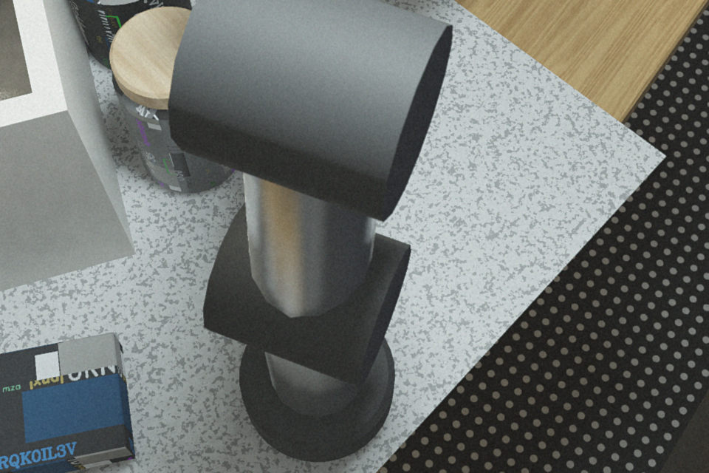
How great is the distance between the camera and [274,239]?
37.2cm

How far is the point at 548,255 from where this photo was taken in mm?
633

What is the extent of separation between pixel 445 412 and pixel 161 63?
1014 mm

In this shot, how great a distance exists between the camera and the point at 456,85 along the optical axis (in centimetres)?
68.4

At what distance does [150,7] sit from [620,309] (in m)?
1.091

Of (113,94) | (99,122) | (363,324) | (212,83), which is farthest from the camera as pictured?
(113,94)

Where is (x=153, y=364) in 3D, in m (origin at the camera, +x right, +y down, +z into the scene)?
(-0.119, 0.076, 0.602)

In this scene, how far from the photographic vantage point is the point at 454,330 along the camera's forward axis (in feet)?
2.007

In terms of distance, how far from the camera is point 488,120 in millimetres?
673

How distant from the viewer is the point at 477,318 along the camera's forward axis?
0.615 meters

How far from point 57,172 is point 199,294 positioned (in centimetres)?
13.3

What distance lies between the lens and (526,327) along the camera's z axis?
1530mm

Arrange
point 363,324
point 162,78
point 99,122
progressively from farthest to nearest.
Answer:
point 99,122
point 162,78
point 363,324

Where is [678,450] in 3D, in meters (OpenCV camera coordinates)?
(0.448, 0.296, 1.404)

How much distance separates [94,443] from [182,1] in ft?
0.930

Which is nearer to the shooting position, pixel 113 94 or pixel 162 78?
pixel 162 78

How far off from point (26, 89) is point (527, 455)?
99.2cm

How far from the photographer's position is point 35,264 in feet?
1.980

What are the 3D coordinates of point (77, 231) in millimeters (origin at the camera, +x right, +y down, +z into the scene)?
(-159, -3, 583)

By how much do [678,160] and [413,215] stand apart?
112.5cm

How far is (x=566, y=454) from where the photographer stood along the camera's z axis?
4.760 feet

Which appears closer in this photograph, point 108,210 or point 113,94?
point 108,210
